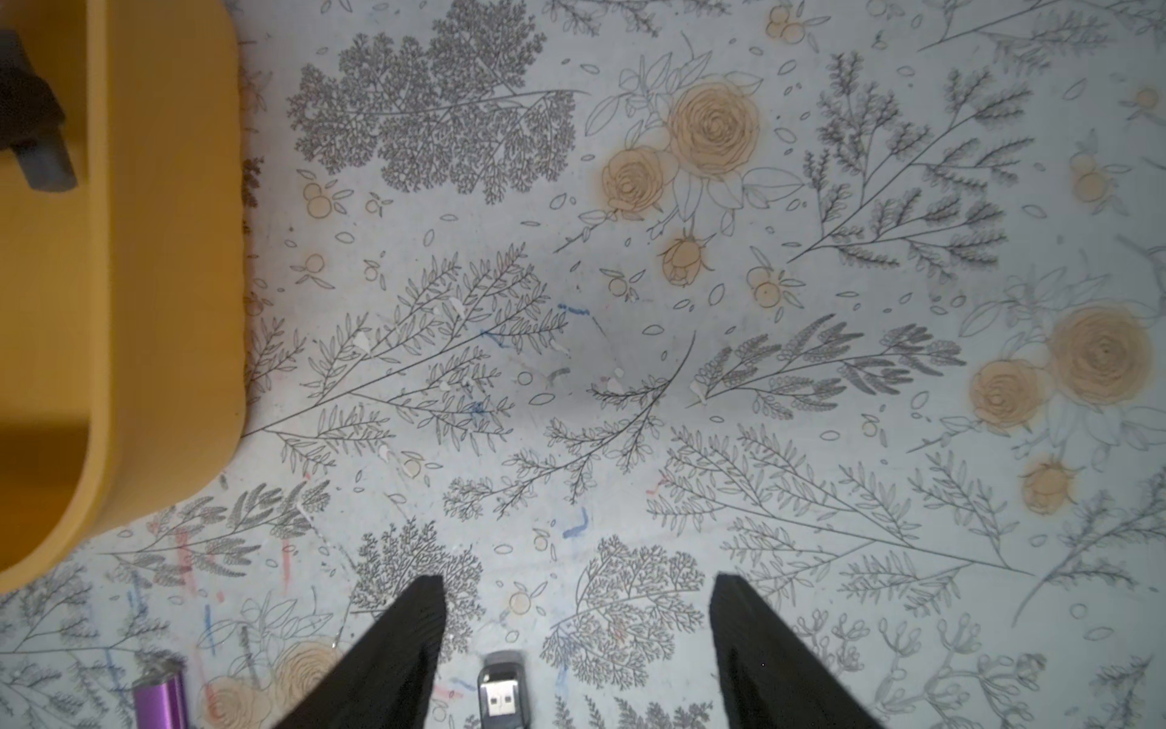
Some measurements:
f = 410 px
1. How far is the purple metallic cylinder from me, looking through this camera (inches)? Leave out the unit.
7.0
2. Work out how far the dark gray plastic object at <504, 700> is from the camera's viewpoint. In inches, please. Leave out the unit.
6.7
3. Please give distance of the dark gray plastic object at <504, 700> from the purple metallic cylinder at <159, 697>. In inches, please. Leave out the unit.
5.9
